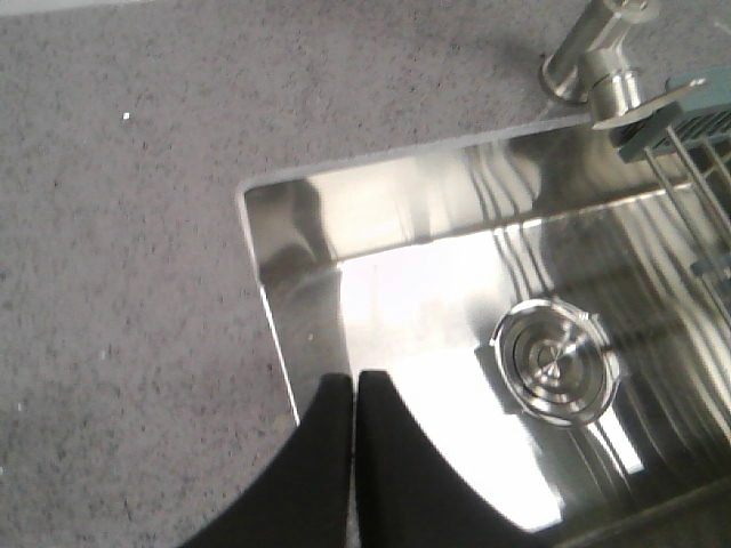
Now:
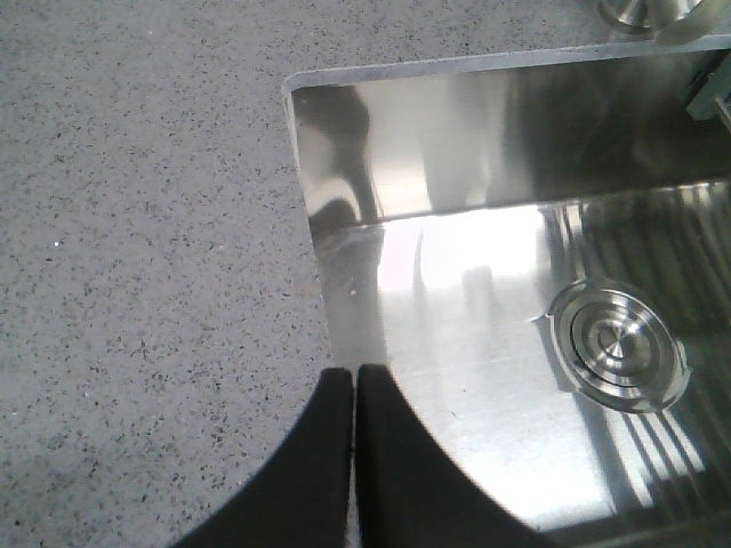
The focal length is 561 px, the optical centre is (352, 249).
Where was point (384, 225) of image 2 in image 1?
[339, 265]
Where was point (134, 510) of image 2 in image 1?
out of view
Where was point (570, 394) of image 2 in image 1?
[516, 415]
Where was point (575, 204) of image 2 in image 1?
[517, 228]
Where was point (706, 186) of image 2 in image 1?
[634, 201]
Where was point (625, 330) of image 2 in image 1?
[562, 350]
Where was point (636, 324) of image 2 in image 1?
[571, 343]
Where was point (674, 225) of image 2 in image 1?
[606, 240]
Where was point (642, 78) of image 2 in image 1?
[579, 135]
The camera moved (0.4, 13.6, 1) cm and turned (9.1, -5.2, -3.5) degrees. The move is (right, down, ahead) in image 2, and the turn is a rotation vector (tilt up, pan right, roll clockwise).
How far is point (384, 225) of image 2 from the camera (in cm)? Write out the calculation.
Same point in image 1: (339, 265)
Lens distortion: small
Corrected for the turn = (339, 265) rotated by (-9.1, 5.2, 3.5) degrees = (387, 356)
Shift in y = 356 − 225 = 131 px
Pixels from centre = 356 − 249 = 107 px
Depth = (focal length × move down − pixels from centre × move ahead) ÷ shift = (561 × 13.6 − 107 × 1) ÷ 131 = (7629.6 − 107) ÷ 131 = 7522.6 ÷ 131 = 57.4 cm
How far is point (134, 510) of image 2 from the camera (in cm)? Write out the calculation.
Same point in image 1: out of view, so can't triangulate
Estimated depth ≈ 25.7 cm
